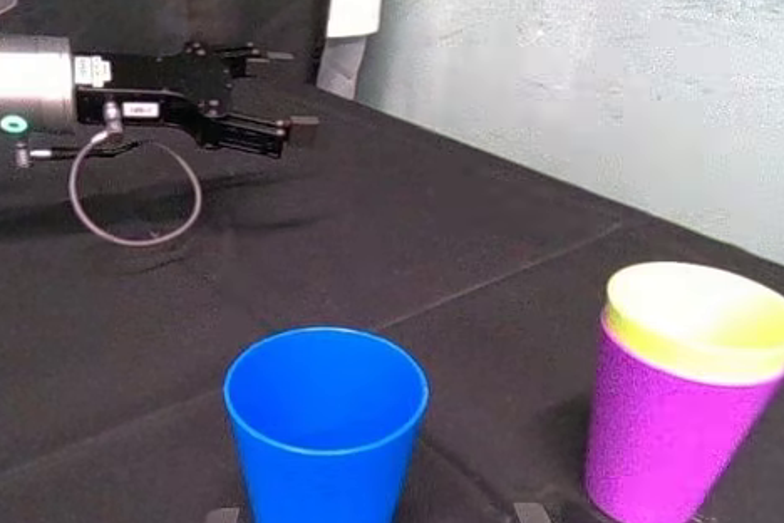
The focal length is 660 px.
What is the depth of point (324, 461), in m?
0.18
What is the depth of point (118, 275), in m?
0.43
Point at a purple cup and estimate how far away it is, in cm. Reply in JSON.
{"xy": [665, 431], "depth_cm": 23.0}
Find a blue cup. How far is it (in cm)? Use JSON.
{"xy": [325, 403], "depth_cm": 24.6}
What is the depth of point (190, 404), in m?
0.32
